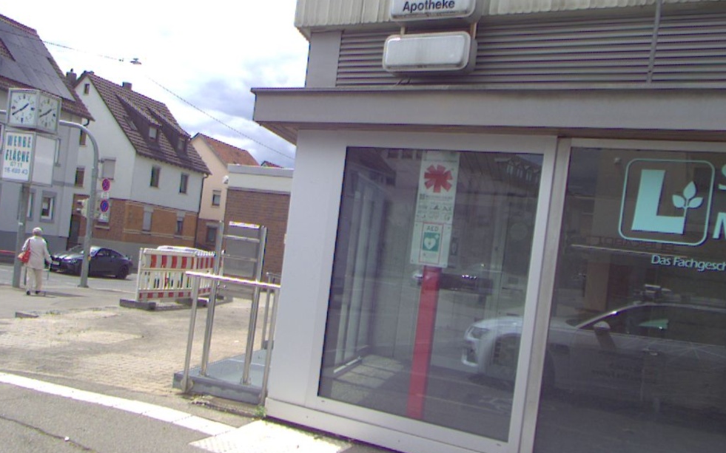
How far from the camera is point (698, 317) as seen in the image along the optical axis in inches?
337

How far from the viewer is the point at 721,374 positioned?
846cm

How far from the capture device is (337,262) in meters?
5.75

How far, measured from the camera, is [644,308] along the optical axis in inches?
572

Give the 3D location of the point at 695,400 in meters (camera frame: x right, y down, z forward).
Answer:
(3.77, 1.92, 8.49)

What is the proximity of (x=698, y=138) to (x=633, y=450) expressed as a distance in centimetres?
232

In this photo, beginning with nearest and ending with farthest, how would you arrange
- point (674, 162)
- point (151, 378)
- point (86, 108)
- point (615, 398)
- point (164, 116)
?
point (674, 162), point (151, 378), point (615, 398), point (86, 108), point (164, 116)

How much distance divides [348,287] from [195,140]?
59425 mm

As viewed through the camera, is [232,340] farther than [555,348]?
Yes

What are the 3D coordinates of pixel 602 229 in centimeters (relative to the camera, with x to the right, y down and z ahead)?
(468, 8, 1476)

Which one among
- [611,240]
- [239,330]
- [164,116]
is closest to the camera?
[239,330]

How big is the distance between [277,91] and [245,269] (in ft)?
5.52

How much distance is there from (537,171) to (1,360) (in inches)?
230

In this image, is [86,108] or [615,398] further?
[86,108]

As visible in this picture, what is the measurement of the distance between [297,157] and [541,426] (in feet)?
8.95

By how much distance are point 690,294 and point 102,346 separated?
23.2 ft

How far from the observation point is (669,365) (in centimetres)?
859

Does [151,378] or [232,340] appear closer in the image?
[151,378]

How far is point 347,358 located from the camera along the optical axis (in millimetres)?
11370

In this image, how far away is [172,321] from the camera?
1258 centimetres

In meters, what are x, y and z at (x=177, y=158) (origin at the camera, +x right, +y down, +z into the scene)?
(-13.22, -4.63, 51.36)

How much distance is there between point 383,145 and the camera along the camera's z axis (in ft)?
18.4

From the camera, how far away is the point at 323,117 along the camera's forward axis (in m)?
5.50
